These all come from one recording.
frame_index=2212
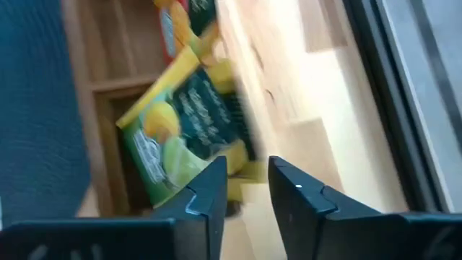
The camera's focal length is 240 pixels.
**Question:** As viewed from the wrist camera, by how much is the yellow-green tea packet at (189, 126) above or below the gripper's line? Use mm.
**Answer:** up: 16

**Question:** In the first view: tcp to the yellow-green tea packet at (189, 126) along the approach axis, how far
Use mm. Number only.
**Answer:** 15

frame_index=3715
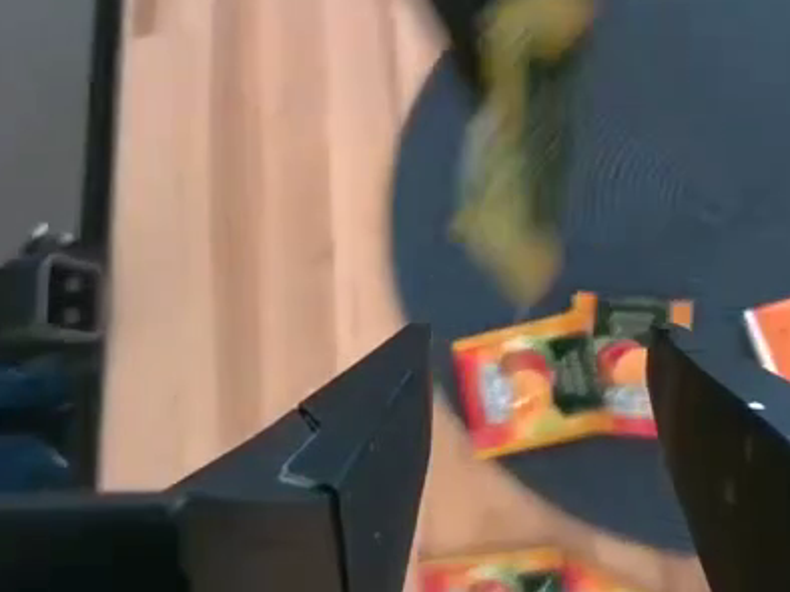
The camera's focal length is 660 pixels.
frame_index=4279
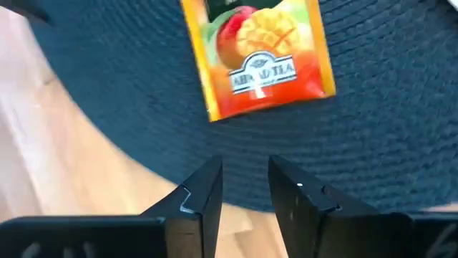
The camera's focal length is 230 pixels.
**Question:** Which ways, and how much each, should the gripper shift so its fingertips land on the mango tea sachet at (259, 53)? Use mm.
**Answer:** right: 5 / up: 50 / forward: 28

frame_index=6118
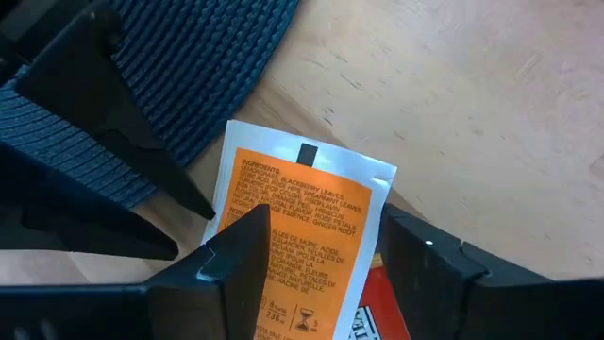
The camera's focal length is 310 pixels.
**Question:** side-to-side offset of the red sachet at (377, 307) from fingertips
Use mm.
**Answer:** right: 17

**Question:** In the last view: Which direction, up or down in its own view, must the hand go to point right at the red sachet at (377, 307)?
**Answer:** down

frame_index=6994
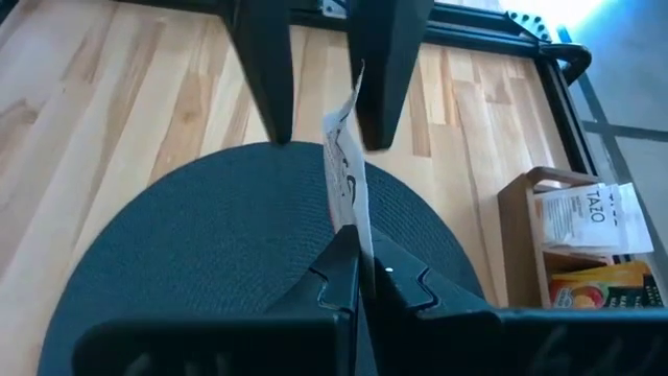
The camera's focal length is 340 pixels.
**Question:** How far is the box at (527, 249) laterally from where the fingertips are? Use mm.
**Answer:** right: 177

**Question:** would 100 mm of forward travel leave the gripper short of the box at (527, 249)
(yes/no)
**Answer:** Yes

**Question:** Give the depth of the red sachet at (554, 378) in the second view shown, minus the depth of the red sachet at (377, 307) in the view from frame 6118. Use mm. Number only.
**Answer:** 249

